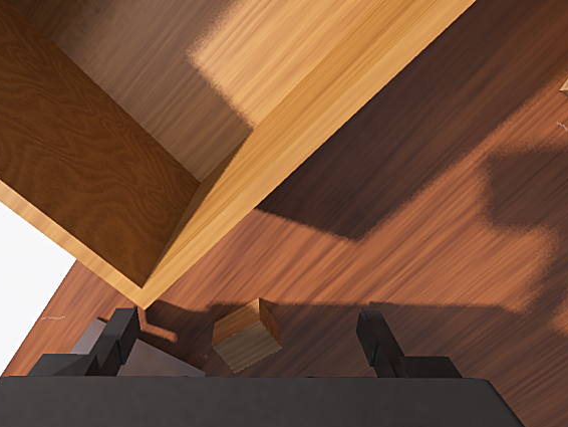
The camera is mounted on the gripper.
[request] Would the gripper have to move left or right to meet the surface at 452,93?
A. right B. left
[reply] A. right
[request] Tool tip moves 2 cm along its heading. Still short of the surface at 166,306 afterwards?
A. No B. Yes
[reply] A. No
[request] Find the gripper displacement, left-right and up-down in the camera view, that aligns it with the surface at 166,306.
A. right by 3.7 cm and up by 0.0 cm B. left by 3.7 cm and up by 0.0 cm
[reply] B. left by 3.7 cm and up by 0.0 cm
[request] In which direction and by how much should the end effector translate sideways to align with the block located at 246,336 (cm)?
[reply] left by 0.1 cm
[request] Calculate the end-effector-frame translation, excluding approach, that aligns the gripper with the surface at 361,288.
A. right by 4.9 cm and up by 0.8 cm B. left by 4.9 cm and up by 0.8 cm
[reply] A. right by 4.9 cm and up by 0.8 cm
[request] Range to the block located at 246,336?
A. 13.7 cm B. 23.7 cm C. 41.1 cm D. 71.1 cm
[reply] A. 13.7 cm
